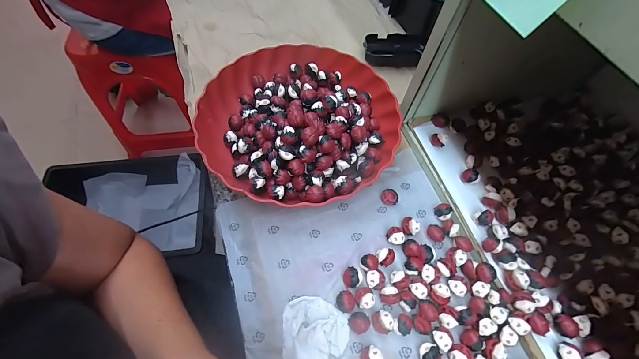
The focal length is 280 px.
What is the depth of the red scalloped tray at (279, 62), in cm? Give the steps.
Edges: (192, 122), (402, 122)
Real span ≈ 26.4 cm
Span in pixels = 402 - 192 = 210 px
Depth = focal length * real span / span in pixels = 280 * 26.4 / 210 = 35.2 cm
